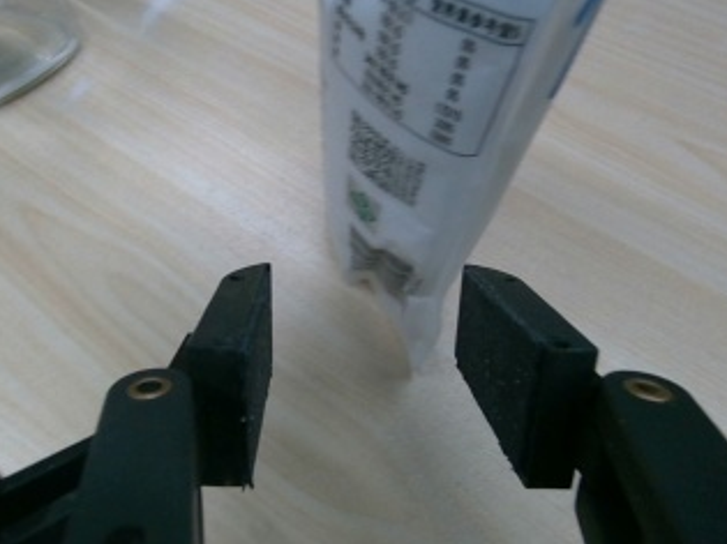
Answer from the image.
**the pouch at (435, 144) or the spot at (573, 107) nearer to camera
A: the spot at (573, 107) B: the pouch at (435, 144)**
B: the pouch at (435, 144)

**Measure how far the pouch at (435, 144) and the spot at (455, 44) are from each other.
A: 0.019 m B: 0.033 m**
A: 0.019 m

**What's the z-distance of the spot at (513, 167) from the camera?
A: 0.103 m B: 0.181 m C: 0.059 m**
A: 0.103 m

**How far is the spot at (56, 118) from me, looking through this camera?
A: 0.093 m B: 0.137 m C: 0.202 m**
C: 0.202 m

**What distance is the spot at (398, 464) from the camera at?
A: 0.064 m B: 0.228 m C: 0.098 m D: 0.149 m**
D: 0.149 m

**In terms of depth, which comes first from the camera: the spot at (471, 243) or the spot at (31, 316)?
A: the spot at (471, 243) B: the spot at (31, 316)**
A: the spot at (471, 243)

**Judging from the image, how far is the spot at (471, 243) from the spot at (513, 167)?**
0.018 m

